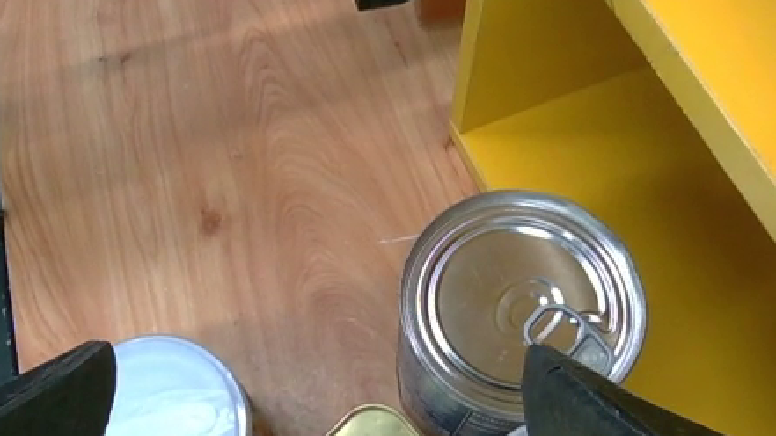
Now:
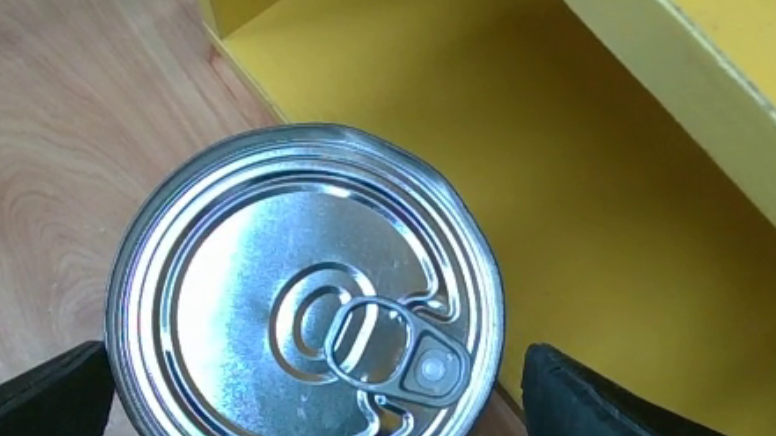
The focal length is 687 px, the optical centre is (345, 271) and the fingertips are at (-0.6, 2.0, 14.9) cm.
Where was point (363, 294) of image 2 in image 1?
[555, 302]
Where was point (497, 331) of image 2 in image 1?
[636, 346]
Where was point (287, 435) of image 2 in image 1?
[491, 370]
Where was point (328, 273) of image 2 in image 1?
[536, 284]
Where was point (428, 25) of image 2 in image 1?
[612, 158]
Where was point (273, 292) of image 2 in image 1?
[499, 288]
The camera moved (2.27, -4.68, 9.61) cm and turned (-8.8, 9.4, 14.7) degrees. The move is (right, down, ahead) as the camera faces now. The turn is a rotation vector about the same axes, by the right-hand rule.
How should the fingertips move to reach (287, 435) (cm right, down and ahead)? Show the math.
Same point in image 1: (491, 370)
Lens distortion: small
With the camera's turn undone = (491, 370) rotated by (8.8, -9.4, -14.7) degrees = (383, 239)
Parallax in y = 239 - 435 = -196 px
Pixels from centre = 239 - 271 = -32 px
Depth = (focal length * move down - pixels from centre * move ahead) / parallax = (687 * (-4.68) - (-32) * 9.61) / (-196) = (-3215.16 - (-307.52)) / (-196) = -2907.64 / (-196) = 14.8 cm
Right of the camera = (x - centre x) * depth / focal length = (287 - 345) * 14.8 / 687 = -1.2 cm
Down from the camera = (y - centre y) * depth / focal length = (435 - 271) * 14.8 / 687 = 3.5 cm
Offset = (right, down, depth) - fingertips = (-1.2, 3.5, 14.8) - (-0.6, 2.0, 14.9) = (-0.6, 1.5, -0.1) cm
Is that point where the fingertips would close? yes
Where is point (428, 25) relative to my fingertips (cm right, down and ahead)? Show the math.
Same point in image 1: (612, 158)
Lens distortion: small
With the camera's turn undone = (612, 158) rotated by (8.8, -9.4, -14.7) degrees = (449, 4)
Parallax in x = 449 - 428 = 21 px
Pixels from centre = 449 - 345 = 104 px
Depth = (focal length * move right - pixels from centre * move ahead) / parallax = (687 * 2.27 - 104 * 9.61) / 21 = (1559.49 - 999.44) / 21 = 560.05 / 21 = 26.7 cm
Right of the camera = (x - centre x) * depth / focal length = (428 - 345) * 26.7 / 687 = 3.2 cm
Down from the camera = (y - centre y) * depth / focal length = (25 - 271) * 26.7 / 687 = -9.6 cm
Offset = (right, down, depth) - fingertips = (3.2, -9.6, 26.7) - (-0.6, 2.0, 14.9) = (3.8, -11.6, 11.8) cm
Is that point where the fingertips would close? no
